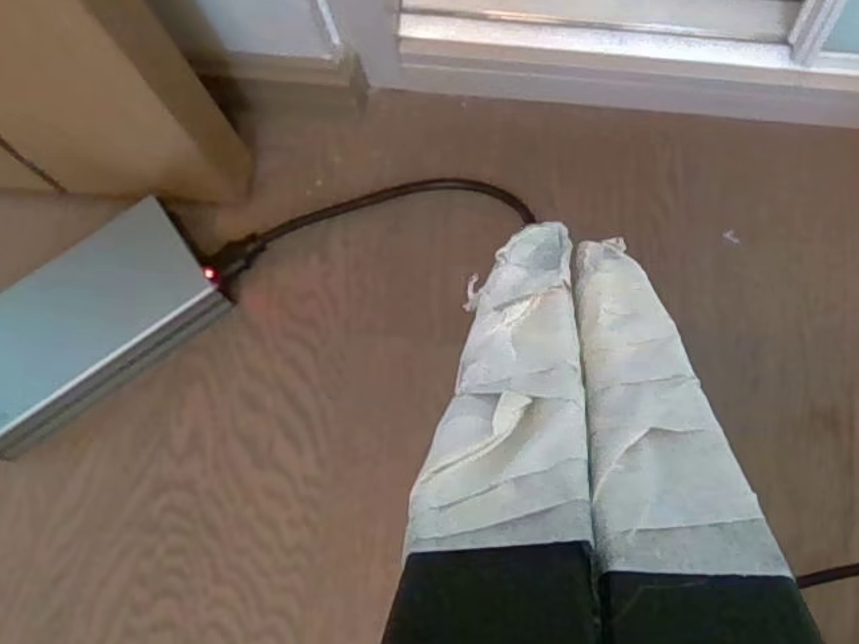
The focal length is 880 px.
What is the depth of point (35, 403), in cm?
64.4
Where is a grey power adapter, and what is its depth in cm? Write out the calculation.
Pixel: (104, 310)
Endpoints: (33, 272), (113, 389)
Size in the image = √((113 − 33)² + (389 − 272)²) = 142 px
True size ≈ 11.0 cm
Distance from the camera = focal length × true size / size in the image = 880 × 11.0 / 142 = 68.2 cm
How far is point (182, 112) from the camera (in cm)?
58.6
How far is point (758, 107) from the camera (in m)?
0.735
